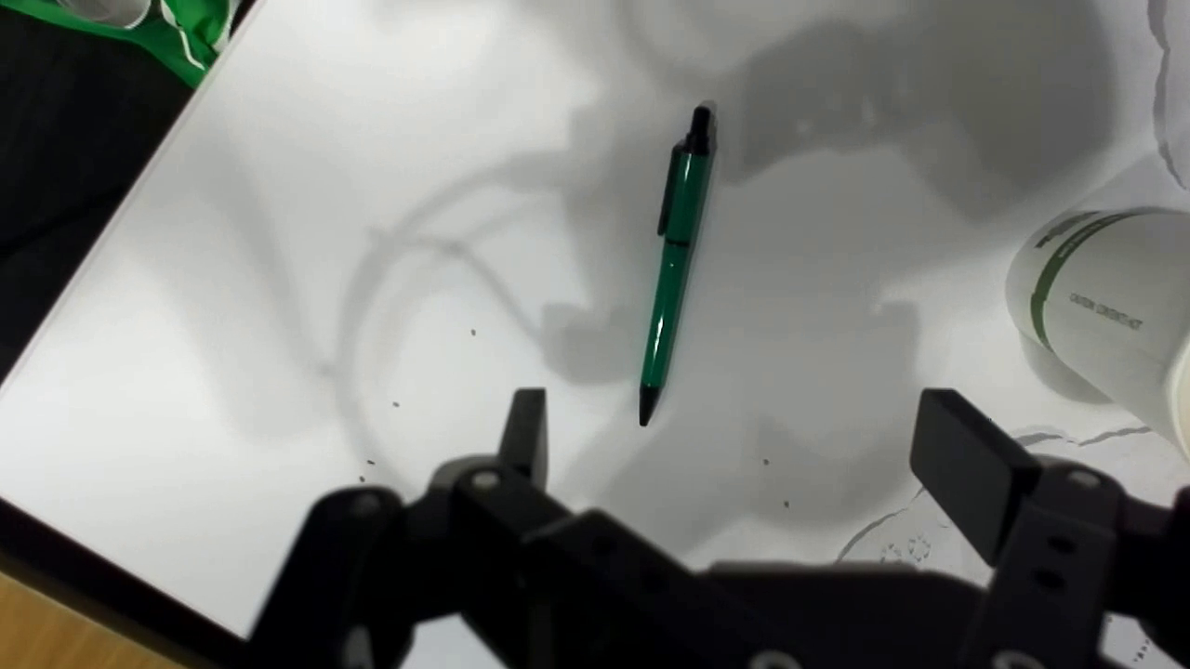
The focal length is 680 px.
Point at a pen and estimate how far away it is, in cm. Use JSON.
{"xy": [676, 245], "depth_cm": 28.1}
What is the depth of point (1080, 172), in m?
0.292
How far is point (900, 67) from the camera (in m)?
0.274
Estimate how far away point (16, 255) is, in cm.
102.2
